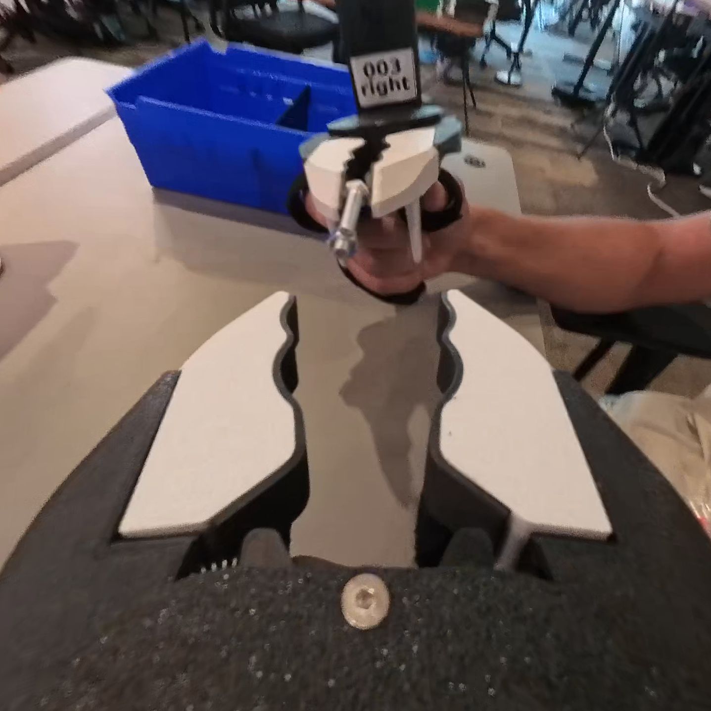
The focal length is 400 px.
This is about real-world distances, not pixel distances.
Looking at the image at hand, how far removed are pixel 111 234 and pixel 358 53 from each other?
0.993 ft

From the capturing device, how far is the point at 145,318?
0.34m

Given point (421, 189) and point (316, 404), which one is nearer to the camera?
point (421, 189)

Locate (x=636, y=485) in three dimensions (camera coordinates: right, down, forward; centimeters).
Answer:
(4.7, 2.1, 6.7)

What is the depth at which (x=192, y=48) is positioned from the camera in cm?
46.9

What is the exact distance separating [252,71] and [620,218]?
486 millimetres

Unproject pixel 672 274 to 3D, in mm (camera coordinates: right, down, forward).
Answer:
(313, -82, 375)

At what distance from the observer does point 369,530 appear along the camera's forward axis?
0.26 m

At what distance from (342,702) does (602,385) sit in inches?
58.87

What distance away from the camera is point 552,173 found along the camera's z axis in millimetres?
2210

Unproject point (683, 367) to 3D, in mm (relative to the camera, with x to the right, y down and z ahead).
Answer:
(1171, 35, 1380)

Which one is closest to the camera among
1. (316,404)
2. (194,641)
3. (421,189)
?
(194,641)

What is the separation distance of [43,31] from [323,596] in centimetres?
367.0

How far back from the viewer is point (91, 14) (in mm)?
2638

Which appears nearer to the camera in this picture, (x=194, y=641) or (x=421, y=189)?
(x=194, y=641)

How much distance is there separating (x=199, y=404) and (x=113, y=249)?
37.8cm

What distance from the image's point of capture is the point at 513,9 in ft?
8.90

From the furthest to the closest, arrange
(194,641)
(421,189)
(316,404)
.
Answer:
(316,404)
(421,189)
(194,641)

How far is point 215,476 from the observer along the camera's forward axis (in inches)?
2.81

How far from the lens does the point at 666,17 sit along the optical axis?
2060 mm

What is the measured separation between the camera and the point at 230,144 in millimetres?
384

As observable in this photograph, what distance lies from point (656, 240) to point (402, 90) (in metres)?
0.30
